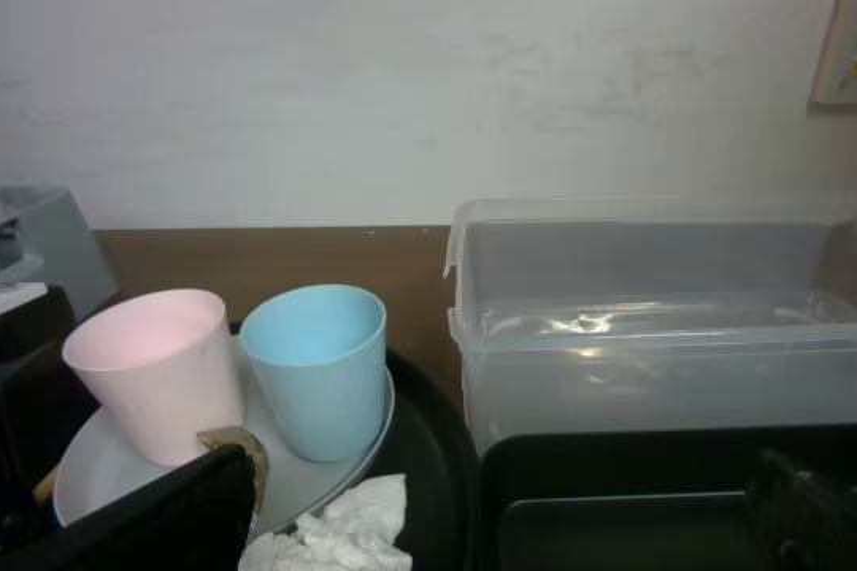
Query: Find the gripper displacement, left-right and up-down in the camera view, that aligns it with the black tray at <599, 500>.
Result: Aligning the claw with the black tray at <599, 500> in the end effector's frame takes 0.06 meters to the right and 0.16 meters down.
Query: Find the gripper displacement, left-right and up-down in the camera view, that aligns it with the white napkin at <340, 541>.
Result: Aligning the claw with the white napkin at <340, 541> in the end effector's frame takes 0.07 meters to the left and 0.13 meters down.
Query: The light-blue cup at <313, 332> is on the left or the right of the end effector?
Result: To center on the light-blue cup at <313, 332>, the arm must translate left.
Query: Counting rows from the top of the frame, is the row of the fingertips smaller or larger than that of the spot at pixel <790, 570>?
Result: The row number is smaller for the fingertips.
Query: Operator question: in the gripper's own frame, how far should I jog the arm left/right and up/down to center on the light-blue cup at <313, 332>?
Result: To line the gripper up with the light-blue cup at <313, 332> in its own frame, it should move 0.11 meters to the left and 0.09 meters down.
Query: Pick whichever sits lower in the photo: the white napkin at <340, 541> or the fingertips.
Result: In the photo, the white napkin at <340, 541> appears lower than the fingertips.
